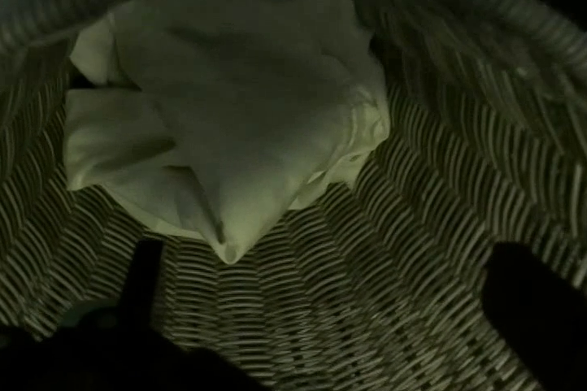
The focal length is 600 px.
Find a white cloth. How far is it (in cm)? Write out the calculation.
Position in the image: (248, 89)
Opposite edges: (64, 150), (387, 100)
Span in the image = sqrt((387 - 64)^2 + (150 - 100)^2) = 327 px
Real span ≈ 19.0 cm
Distance from the camera = focal length * real span / span in the image = 600 * 19.0 / 327 = 34.9 cm
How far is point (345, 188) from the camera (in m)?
0.398
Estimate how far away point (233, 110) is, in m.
0.322
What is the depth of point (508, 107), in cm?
22.8
